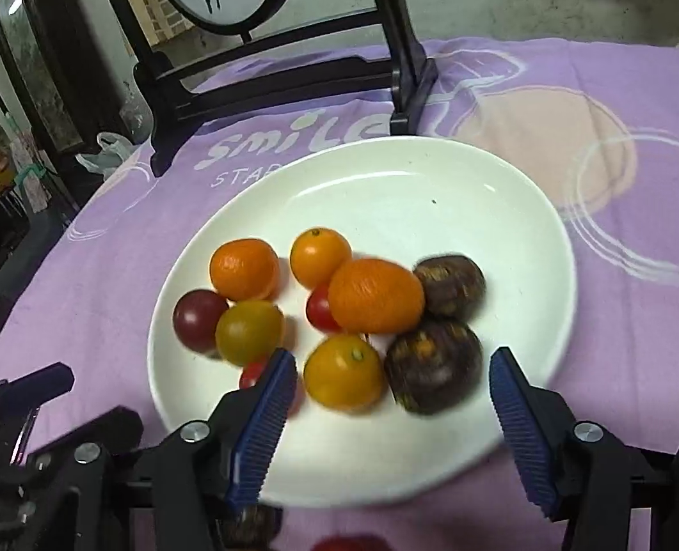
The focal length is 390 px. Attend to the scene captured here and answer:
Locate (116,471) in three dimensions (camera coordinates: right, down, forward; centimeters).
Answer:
(-5.4, 4.6, 7.3)

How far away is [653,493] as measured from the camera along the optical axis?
5.5 cm

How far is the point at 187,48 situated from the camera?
108.8 cm

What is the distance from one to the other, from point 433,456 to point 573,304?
0.089 m

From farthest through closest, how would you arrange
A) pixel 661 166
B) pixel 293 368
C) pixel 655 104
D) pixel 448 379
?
pixel 655 104, pixel 661 166, pixel 448 379, pixel 293 368

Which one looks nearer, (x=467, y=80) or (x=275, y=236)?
(x=275, y=236)

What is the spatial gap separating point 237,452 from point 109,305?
0.313m

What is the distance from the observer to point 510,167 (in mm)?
220

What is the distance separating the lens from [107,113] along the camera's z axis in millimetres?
1289

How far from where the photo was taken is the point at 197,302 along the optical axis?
0.221m

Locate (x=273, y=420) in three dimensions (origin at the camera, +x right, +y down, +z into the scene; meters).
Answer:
(-0.018, 0.039, 0.100)

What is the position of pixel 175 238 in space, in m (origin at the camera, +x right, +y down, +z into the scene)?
(-0.156, -0.033, 0.347)

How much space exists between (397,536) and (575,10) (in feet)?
3.329

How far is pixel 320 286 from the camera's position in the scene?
216 mm

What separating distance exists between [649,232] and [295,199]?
0.827 feet

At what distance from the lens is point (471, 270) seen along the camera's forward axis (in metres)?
0.192

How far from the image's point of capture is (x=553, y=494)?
0.061 metres

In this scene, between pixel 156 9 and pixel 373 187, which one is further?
pixel 156 9

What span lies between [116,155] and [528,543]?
50.97 inches

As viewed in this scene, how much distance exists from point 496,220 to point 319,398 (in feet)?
0.484

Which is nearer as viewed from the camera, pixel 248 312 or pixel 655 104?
pixel 248 312

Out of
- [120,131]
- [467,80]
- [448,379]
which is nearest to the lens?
[448,379]

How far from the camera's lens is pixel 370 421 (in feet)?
0.594
